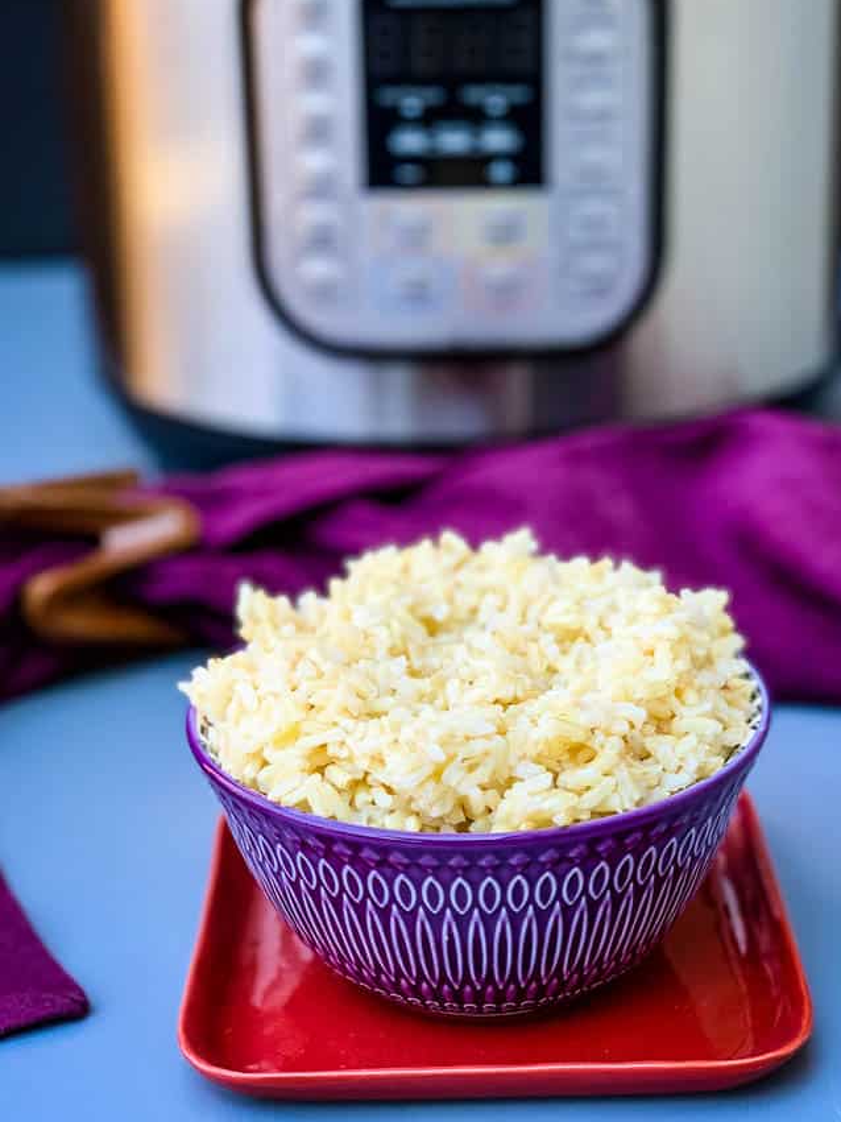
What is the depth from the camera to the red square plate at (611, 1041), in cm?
47.2
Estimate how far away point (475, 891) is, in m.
0.446
